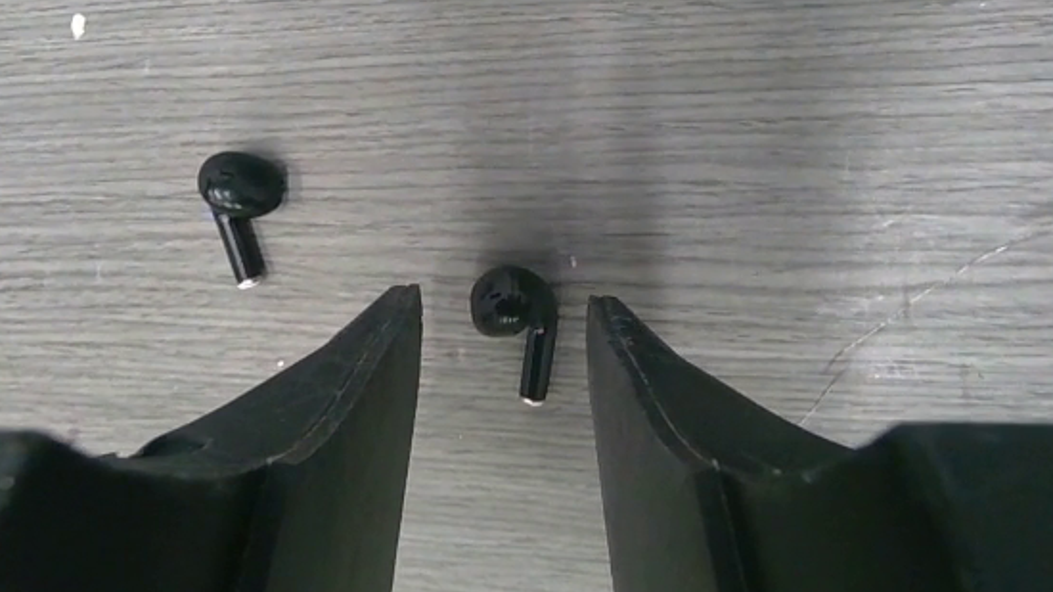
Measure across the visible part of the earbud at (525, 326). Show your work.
True size ≈ 2.5 cm
Opposite edges: (489, 270), (551, 365)
Size in pixels = √((551 − 489)² + (365 − 270)²) = 113 px
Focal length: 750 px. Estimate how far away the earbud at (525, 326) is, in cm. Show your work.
Depth = focal length × true size / size in pixels = 750 × 2.5 / 113 = 16.6 cm
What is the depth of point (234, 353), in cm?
18.4
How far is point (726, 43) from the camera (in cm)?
15.4
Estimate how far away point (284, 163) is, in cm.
17.6
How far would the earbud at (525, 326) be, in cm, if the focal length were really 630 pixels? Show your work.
Depth = focal length × true size / size in pixels = 630 × 2.5 / 113 = 13.9 cm
